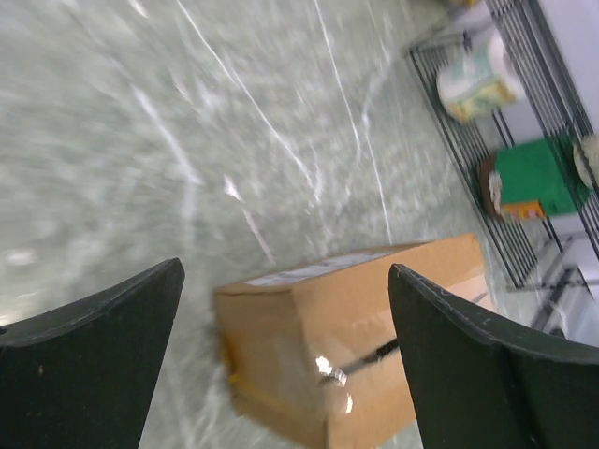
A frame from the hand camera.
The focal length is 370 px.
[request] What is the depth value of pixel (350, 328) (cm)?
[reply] It's about 22.6 centimetres away.
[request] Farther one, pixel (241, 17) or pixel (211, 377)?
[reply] Pixel (241, 17) is the more distant one.
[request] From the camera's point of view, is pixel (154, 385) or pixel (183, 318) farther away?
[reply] Pixel (183, 318) lies farther out.
